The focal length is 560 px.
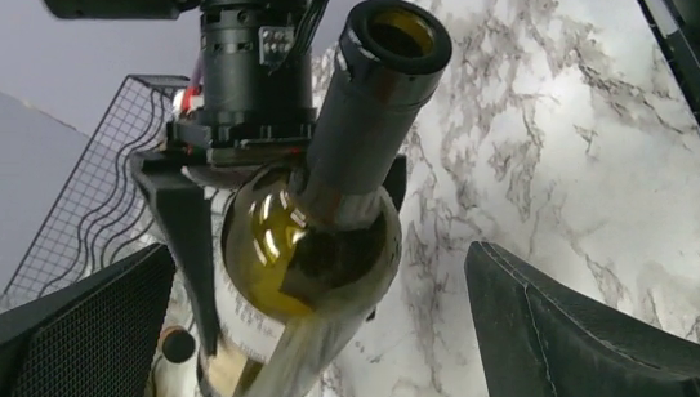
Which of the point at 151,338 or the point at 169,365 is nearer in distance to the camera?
the point at 151,338

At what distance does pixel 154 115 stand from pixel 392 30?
0.61 meters

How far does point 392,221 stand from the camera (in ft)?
0.72

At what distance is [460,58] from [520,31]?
5.7 centimetres

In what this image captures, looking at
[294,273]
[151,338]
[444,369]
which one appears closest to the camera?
[151,338]

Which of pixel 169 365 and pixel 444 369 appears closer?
pixel 444 369

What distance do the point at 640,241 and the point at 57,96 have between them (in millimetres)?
790

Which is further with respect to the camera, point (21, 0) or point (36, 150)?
point (36, 150)

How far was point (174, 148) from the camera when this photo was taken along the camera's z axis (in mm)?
296

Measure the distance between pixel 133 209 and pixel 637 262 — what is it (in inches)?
21.57

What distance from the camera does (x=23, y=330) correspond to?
0.282ft

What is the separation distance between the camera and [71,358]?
9.3cm

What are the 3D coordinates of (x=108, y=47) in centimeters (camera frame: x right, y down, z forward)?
(-32.3, -20.3, 73.7)

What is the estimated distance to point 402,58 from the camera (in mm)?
143

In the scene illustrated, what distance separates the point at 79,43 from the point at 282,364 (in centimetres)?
65.6

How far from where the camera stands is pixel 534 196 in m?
0.38

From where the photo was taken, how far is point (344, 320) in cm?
21.6

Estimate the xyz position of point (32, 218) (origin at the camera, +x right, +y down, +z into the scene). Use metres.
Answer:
(-0.438, 0.027, 0.762)

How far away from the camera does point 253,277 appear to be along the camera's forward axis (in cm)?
21.2

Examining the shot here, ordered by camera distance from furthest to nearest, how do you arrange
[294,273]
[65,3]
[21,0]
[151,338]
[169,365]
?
1. [21,0]
2. [169,365]
3. [65,3]
4. [294,273]
5. [151,338]

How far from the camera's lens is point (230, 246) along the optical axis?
22.2 centimetres

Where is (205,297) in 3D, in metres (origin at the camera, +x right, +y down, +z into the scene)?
(-0.065, 0.044, 0.250)

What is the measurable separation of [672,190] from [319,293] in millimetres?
229
